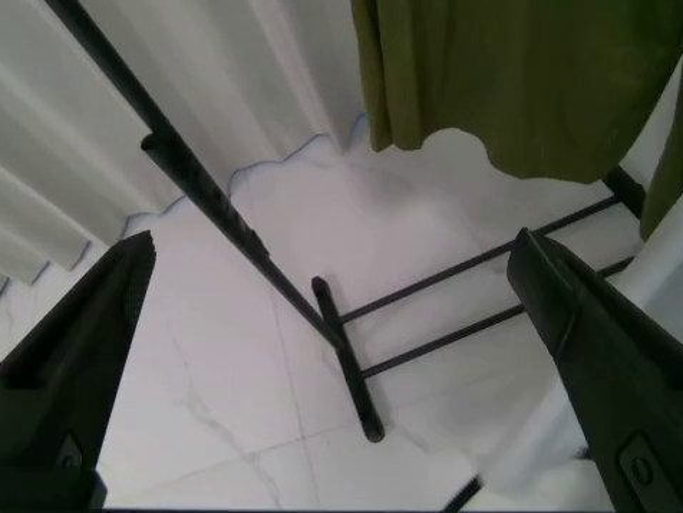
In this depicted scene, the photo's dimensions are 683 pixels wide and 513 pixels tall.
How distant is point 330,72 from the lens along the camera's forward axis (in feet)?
4.06

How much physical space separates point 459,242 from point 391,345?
1.019ft

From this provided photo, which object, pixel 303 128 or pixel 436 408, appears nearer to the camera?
pixel 436 408

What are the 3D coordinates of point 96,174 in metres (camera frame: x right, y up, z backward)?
(-0.715, 0.240, -1.293)

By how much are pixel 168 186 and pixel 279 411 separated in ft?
2.54

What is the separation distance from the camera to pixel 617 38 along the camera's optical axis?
0.50 m

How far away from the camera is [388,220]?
50.00 inches

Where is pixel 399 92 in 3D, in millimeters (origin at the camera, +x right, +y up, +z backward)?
(80, 230, -664)

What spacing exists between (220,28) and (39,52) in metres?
0.40

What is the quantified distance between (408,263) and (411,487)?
0.51 metres

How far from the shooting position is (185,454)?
1.09 m

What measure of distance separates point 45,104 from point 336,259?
0.82 meters

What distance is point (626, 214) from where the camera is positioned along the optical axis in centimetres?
109.2

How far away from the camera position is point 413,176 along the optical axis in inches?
51.92

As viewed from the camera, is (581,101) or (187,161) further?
(581,101)

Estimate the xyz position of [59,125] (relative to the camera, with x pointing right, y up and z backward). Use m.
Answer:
(-0.715, 0.333, -1.109)

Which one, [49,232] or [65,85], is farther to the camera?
[49,232]

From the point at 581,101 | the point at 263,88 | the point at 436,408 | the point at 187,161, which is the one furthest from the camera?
the point at 263,88

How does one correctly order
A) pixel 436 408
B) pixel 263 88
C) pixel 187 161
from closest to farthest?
pixel 187 161 < pixel 436 408 < pixel 263 88

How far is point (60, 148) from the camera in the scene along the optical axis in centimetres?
118.6

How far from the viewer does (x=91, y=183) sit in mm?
1317

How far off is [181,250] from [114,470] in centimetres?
63.5

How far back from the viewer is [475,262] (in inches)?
44.64
